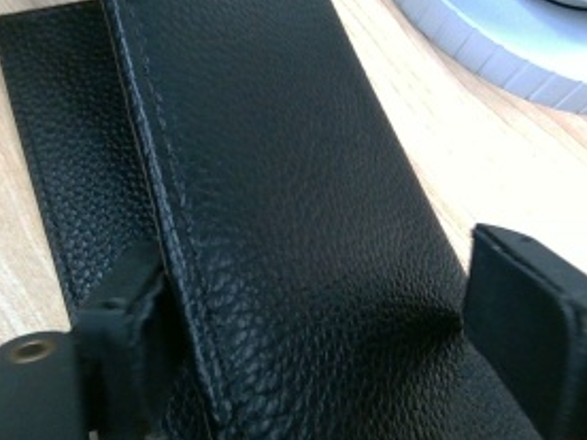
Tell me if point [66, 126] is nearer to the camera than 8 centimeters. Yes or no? No
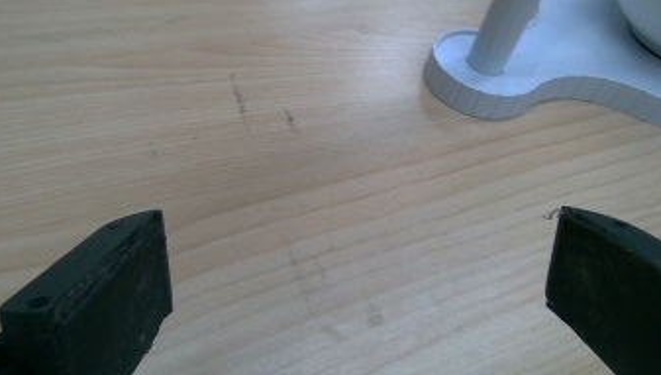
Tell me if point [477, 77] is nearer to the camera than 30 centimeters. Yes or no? Yes
